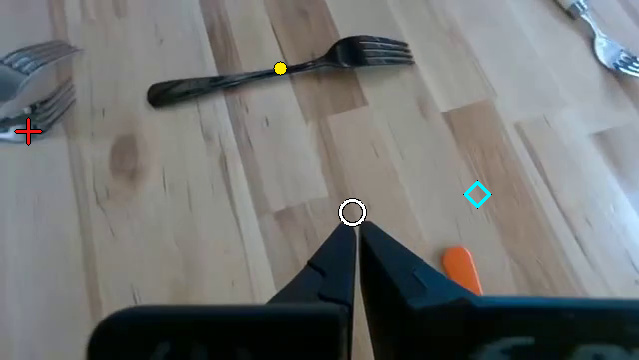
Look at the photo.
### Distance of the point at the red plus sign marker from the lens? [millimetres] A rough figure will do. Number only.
192

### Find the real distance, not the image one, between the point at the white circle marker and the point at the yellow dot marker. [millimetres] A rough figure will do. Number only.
108

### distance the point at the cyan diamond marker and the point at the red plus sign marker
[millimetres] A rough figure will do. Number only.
275

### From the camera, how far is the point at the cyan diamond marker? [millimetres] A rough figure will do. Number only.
199

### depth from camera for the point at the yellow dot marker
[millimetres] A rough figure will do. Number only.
217

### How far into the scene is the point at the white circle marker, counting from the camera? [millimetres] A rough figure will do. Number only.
191

